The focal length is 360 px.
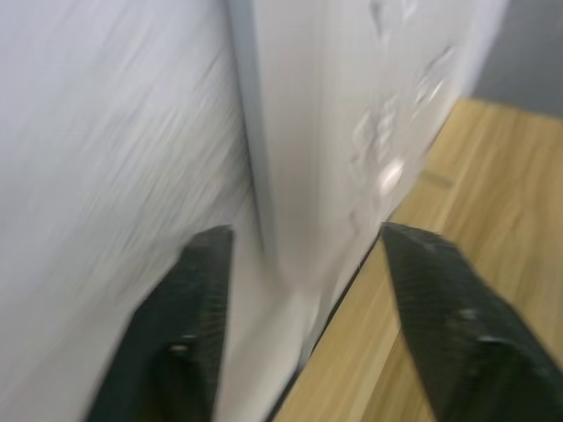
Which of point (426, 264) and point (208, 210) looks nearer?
point (426, 264)

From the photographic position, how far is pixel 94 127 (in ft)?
0.215

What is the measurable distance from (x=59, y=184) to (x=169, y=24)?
3.6 cm

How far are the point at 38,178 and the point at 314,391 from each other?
27.6 cm

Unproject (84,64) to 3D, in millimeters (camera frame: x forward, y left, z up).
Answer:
(60, 33, 25)

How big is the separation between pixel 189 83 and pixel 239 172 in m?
0.030

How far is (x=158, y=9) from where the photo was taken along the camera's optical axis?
0.210 ft

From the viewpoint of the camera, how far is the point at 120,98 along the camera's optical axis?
66 mm

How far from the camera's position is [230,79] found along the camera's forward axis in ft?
0.261

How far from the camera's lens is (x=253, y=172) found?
0.337ft

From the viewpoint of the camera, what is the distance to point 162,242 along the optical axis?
0.289 ft

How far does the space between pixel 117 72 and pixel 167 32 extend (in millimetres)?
12

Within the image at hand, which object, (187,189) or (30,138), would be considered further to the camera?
(187,189)

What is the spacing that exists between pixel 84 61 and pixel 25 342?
0.057 metres

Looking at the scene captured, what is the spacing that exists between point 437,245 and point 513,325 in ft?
0.070

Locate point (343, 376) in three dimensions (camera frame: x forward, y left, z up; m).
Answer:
(0.291, -0.049, -0.133)

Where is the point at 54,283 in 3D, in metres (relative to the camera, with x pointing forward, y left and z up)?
(0.073, 0.046, -0.015)

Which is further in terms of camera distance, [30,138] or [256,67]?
[256,67]

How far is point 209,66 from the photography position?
0.248 feet

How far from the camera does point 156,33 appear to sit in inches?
2.58

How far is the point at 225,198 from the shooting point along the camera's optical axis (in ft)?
0.330
